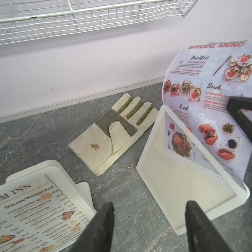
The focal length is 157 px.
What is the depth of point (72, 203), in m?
0.258
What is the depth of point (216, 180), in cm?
21.6
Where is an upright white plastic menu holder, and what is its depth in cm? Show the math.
Pixel: (187, 180)
Opposite edges: (144, 146), (223, 214)
Size in the image = √((223 − 144)² + (214 − 146)²) = 104 px
Actual size ≈ 17.7 cm
Distance = focal length × actual size ÷ size in the image = 157 × 17.7 ÷ 104 = 26.7 cm
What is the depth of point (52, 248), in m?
0.302
